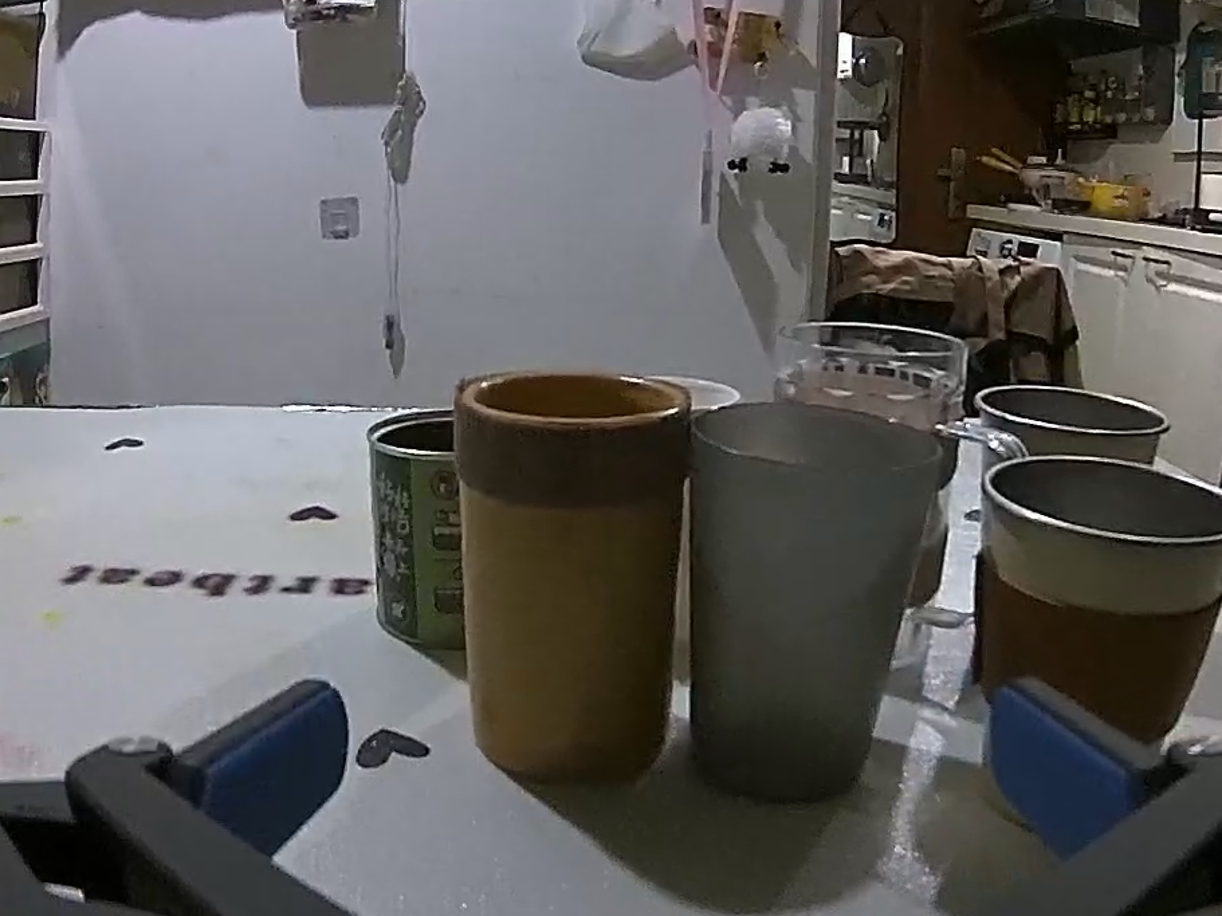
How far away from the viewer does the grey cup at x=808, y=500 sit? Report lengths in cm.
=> 26.2 centimetres
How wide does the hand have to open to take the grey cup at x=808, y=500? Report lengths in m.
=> 0.062 metres
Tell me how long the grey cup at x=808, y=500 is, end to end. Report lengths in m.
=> 0.124 metres
